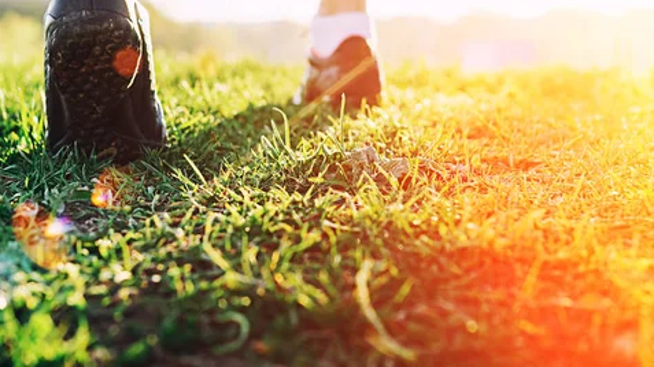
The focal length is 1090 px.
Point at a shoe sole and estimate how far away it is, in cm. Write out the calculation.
Location: (95, 80)
Edge pixels: (88, 13), (102, 155)
Size in pixels = sqrt((102 - 88)**2 + (155 - 13)**2) = 143 px
Actual size ~ 12.6 cm
Depth = focal length * actual size / size in pixels = 1090 * 12.6 / 143 = 96.0 cm
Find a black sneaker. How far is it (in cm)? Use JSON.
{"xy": [99, 62], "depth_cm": 95.1}
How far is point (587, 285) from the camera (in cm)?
74.5
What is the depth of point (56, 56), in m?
0.942
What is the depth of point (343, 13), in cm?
132.9
